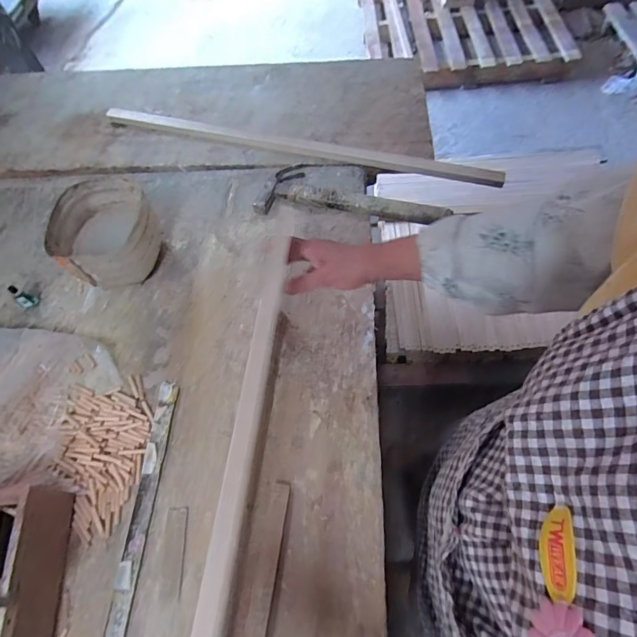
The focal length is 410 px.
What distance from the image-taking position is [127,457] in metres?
0.55

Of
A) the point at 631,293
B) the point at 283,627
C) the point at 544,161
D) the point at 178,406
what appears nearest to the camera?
the point at 631,293

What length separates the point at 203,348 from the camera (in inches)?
24.75

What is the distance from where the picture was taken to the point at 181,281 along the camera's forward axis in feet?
2.26

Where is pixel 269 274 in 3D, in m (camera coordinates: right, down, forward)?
(-0.081, -0.073, 0.680)

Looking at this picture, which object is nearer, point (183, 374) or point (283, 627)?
point (283, 627)

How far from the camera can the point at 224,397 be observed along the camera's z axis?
0.59 meters

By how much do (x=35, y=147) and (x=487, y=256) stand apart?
0.94 meters

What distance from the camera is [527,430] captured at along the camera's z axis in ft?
0.80

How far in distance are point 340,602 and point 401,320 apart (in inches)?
33.50

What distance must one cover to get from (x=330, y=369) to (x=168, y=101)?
73.2 centimetres

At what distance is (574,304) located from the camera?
41.3 cm

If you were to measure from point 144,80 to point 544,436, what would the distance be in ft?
3.61

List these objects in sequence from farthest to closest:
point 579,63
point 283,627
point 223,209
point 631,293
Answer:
point 579,63 → point 223,209 → point 283,627 → point 631,293

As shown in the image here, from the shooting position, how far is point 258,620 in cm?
45.6

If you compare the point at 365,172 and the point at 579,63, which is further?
the point at 579,63

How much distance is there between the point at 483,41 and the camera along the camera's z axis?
2.24m

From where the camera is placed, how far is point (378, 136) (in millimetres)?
850

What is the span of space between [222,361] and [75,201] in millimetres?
358

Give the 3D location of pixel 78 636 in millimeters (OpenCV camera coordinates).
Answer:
(-272, 360, 463)

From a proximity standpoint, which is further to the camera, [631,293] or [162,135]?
[162,135]

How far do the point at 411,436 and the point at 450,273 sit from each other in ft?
3.04

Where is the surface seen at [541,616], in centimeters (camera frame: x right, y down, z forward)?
(11.1, 14.8, 20.4)
